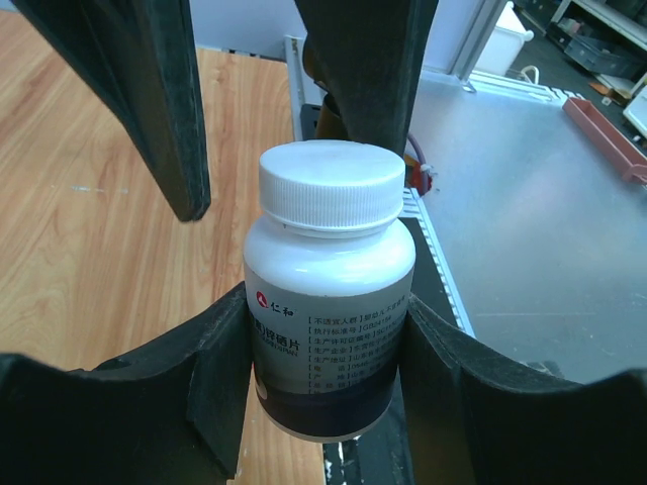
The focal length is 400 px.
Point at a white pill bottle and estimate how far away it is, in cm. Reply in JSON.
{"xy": [331, 252], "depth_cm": 9.5}
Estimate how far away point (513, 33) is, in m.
1.49
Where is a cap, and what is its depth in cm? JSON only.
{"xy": [334, 186], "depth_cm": 8.9}
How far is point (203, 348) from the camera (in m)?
0.09
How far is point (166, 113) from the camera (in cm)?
7.4
